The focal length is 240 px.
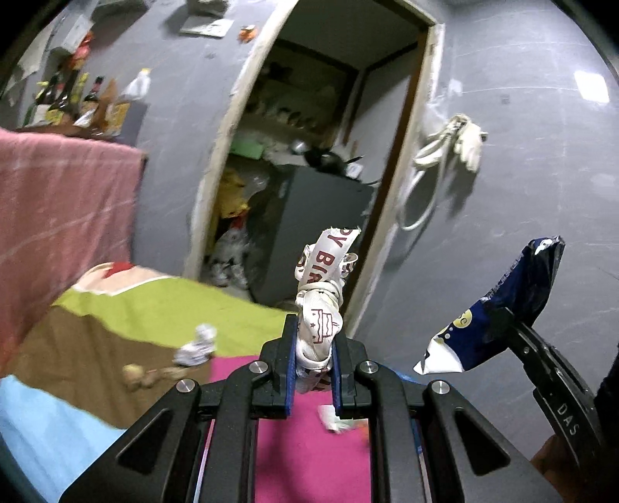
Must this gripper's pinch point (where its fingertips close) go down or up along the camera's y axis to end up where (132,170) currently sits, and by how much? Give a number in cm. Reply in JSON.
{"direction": "up", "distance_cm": 27.1}

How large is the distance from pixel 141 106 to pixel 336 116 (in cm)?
182.6

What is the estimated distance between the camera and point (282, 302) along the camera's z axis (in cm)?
124.8

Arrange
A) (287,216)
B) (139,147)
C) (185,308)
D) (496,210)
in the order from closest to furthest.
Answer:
(185,308) → (139,147) → (496,210) → (287,216)

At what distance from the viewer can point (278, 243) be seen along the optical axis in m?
1.193

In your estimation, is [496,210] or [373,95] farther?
[373,95]

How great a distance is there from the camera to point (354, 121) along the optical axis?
173.2cm

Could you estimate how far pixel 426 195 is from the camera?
87.4cm

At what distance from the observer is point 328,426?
21.1cm

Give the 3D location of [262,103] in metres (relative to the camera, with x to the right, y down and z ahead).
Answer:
(-0.407, -1.318, 1.645)

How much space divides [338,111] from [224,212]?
1.342m

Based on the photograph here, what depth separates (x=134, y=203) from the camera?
0.531 m

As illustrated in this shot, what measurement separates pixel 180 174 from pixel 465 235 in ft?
3.200

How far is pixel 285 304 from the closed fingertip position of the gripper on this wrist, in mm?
1131

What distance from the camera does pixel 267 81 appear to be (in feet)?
5.181

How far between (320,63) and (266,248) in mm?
1831

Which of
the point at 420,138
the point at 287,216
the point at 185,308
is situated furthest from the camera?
the point at 287,216

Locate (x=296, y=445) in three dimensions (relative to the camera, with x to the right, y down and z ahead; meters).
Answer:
(-0.014, 0.184, 0.183)

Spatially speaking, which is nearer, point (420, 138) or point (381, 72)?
point (420, 138)

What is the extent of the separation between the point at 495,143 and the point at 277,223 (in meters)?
1.066

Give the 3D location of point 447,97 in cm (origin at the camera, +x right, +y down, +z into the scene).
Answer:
(64.0, -76.3, 77.5)

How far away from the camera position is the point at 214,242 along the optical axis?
5.392ft

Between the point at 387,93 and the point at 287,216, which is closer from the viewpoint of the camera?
the point at 287,216

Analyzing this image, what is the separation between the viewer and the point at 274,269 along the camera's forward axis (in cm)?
123.7

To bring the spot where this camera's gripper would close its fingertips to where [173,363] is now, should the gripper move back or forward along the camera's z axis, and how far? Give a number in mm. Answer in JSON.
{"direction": "forward", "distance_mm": 100}

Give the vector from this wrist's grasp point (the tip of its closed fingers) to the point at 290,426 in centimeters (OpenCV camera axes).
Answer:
(-2.1, 13.8, 7.4)

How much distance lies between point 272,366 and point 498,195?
853mm
